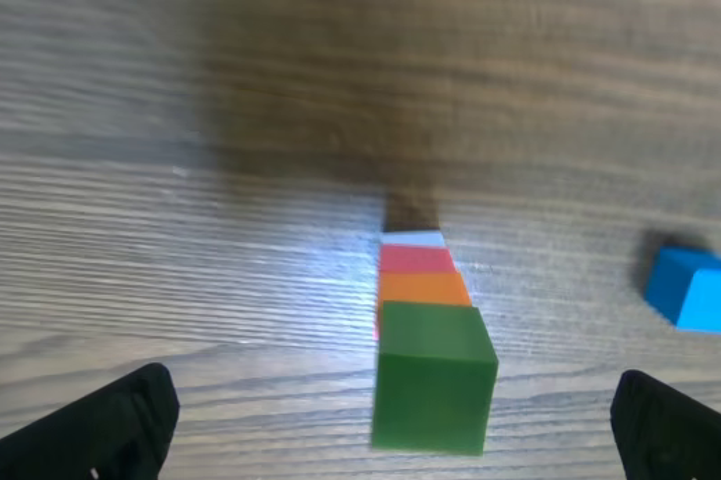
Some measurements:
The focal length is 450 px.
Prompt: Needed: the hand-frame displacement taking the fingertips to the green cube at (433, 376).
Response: Right: 0.009 m, up: 0.005 m, forward: 0.000 m

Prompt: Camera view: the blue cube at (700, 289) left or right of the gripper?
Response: Right

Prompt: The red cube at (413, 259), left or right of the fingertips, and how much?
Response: Right: 0.006 m

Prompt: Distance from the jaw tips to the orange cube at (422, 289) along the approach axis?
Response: 0.037 m

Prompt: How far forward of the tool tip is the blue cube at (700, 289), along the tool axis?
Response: 0.077 m

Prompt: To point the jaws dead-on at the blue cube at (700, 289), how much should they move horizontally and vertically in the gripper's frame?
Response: Right: 0.119 m, down: 0.022 m

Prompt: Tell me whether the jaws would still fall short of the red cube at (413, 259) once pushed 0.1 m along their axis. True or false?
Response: False

